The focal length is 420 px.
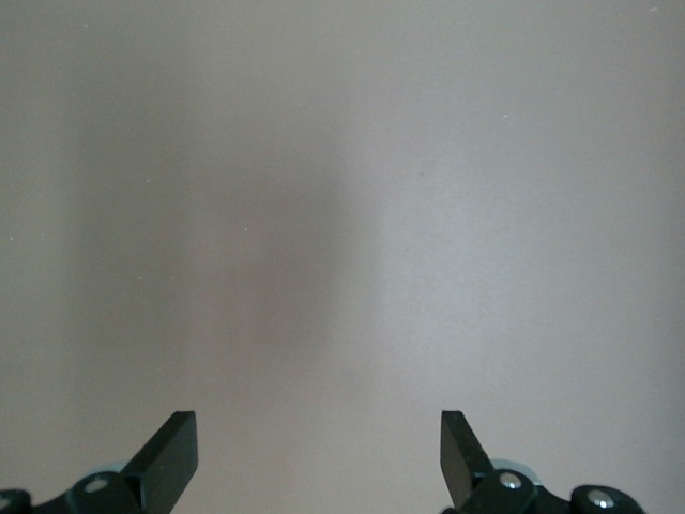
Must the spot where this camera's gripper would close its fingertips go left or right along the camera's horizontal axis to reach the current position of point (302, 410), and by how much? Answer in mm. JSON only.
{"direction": "left", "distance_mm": 35}

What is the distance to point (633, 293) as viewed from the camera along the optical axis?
1.305 ft

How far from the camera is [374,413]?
0.425 metres

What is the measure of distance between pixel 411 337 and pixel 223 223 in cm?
22.6

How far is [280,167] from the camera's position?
42.2 centimetres

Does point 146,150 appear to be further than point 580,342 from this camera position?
Yes

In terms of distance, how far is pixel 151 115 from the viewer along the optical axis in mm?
431

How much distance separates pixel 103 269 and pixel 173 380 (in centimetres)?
14.2

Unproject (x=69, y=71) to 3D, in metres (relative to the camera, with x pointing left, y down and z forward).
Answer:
(0.294, -0.202, 0.437)

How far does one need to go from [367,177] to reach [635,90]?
26.5cm

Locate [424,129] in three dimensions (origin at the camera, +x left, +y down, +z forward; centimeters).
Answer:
(-7.7, -13.1, 40.8)

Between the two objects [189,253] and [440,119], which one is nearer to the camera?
[440,119]

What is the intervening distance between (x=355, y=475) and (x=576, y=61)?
466 mm

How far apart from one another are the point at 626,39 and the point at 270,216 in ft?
1.251

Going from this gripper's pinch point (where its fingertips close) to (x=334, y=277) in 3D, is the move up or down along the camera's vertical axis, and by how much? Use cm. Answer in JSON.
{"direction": "up", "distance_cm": 4.6}

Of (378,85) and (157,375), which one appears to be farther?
(157,375)

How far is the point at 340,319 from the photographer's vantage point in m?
0.423

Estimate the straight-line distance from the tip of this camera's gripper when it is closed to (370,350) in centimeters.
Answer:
26.2

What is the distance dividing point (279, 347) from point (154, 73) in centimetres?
31.4

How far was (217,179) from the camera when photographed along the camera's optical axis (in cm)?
42.8

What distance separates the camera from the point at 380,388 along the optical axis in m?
0.423

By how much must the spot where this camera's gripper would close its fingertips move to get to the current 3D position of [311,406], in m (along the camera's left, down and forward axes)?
(0.025, 0.088, 0.265)

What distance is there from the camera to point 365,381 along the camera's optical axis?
42.4 centimetres

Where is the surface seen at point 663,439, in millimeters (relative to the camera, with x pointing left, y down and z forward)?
(-309, 173, 401)

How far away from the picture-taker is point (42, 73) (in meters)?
0.439
